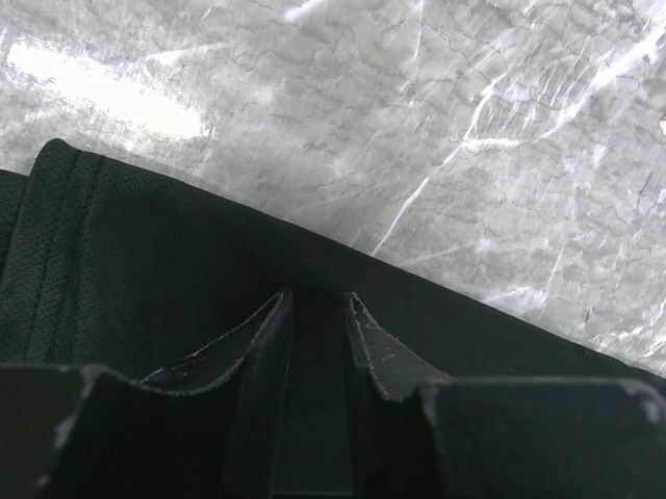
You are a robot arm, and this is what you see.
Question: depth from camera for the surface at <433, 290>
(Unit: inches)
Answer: 6.9

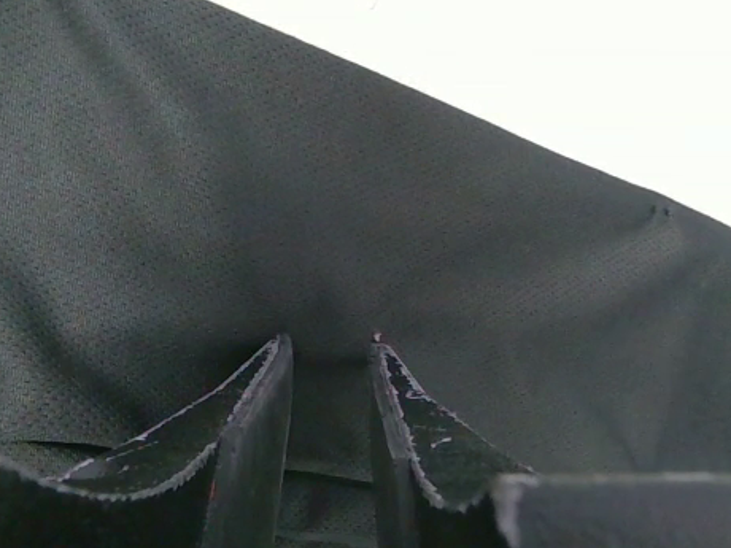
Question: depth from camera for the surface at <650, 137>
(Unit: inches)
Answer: 7.2

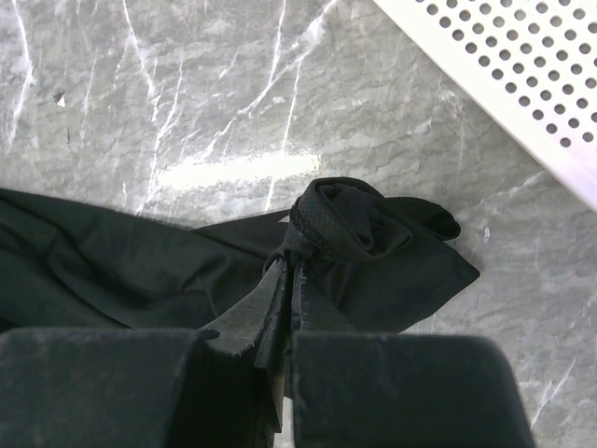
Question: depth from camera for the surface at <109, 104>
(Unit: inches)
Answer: 12.2

